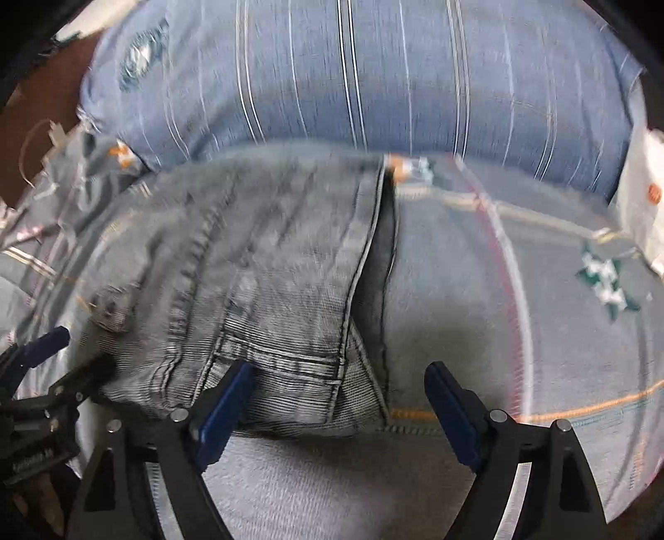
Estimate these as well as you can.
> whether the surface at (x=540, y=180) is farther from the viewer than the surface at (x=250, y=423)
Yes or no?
yes
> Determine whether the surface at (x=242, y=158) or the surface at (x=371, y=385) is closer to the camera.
the surface at (x=371, y=385)
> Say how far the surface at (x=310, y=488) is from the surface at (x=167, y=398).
102 millimetres
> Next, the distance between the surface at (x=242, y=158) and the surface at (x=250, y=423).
351 millimetres
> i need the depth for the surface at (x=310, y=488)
124 millimetres
